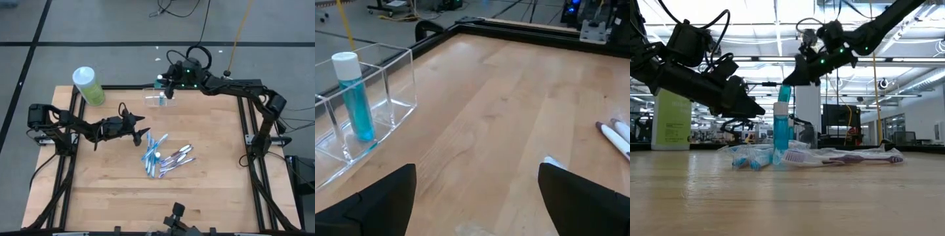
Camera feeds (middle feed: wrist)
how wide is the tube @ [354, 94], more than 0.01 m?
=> Yes.
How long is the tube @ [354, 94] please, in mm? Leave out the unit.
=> 96
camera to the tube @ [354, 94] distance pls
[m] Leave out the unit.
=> 0.224
